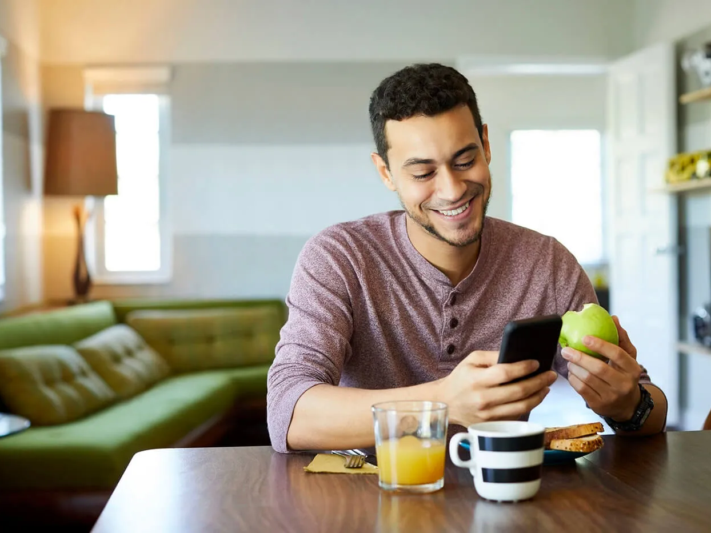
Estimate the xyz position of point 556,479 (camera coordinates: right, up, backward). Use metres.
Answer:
(0.27, -0.28, -1.11)

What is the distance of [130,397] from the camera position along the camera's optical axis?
385cm

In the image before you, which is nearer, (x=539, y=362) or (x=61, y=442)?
(x=539, y=362)

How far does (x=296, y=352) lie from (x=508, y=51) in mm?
4439

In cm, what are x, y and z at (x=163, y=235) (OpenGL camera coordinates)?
(-123, 20, -541)

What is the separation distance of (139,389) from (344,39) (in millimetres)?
2656

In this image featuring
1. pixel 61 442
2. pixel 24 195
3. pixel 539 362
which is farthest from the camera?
pixel 24 195

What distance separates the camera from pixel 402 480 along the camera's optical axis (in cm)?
104

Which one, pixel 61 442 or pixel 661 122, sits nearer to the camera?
pixel 61 442

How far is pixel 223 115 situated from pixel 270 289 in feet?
3.78

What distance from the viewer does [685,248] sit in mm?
5001

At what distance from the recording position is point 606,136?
821 centimetres

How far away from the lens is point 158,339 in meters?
4.68

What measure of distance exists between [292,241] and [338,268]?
3.82 m

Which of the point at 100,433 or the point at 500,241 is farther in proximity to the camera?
the point at 100,433

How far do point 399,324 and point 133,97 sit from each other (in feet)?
13.8

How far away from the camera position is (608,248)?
8.30m

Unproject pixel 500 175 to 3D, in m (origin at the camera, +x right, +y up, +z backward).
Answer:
(1.43, 0.90, -8.21)

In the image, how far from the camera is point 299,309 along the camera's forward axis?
1551 millimetres

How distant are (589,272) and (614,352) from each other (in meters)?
7.31

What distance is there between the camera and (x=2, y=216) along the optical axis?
4.33m

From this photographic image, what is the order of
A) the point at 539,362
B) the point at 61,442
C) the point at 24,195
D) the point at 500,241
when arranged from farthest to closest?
1. the point at 24,195
2. the point at 61,442
3. the point at 500,241
4. the point at 539,362

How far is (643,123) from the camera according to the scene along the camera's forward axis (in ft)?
16.7
